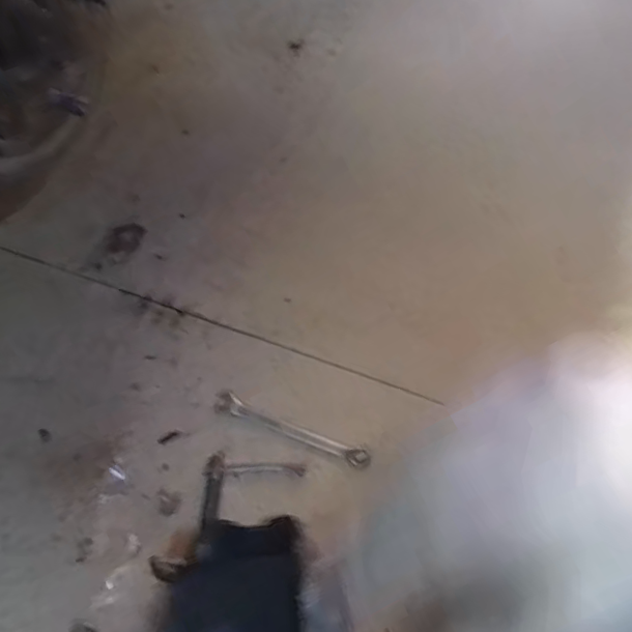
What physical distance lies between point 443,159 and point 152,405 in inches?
19.79

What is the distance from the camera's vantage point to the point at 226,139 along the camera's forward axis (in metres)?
0.832

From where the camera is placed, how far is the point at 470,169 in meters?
0.797

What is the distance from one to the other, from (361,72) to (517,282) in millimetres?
387

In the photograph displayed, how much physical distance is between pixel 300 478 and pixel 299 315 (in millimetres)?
195

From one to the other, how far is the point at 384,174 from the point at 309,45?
10.25 inches

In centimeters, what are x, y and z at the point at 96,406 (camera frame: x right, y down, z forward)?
(-25.4, 10.5, 67.7)

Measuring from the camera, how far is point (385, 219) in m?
0.778

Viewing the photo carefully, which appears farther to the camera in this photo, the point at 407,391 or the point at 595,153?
the point at 595,153

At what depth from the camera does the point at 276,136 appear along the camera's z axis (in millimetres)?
828

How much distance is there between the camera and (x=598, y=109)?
81.5 centimetres

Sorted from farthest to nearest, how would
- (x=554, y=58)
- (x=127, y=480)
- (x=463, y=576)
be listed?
(x=554, y=58), (x=127, y=480), (x=463, y=576)

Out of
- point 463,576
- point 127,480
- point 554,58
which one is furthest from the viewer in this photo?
point 554,58

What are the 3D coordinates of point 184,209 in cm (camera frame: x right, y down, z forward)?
(-17.7, -14.4, 78.9)

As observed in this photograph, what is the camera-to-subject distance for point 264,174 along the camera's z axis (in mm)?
807

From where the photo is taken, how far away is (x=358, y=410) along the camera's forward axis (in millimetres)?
661

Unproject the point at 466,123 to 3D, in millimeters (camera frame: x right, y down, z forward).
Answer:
(212, -271, 821)

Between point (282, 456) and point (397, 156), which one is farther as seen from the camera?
point (397, 156)

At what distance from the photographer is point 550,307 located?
70.5cm

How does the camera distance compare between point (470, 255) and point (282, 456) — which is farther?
point (470, 255)

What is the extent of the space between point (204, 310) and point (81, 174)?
28.8 cm

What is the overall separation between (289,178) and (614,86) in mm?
481

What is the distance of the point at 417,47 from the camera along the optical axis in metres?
0.862
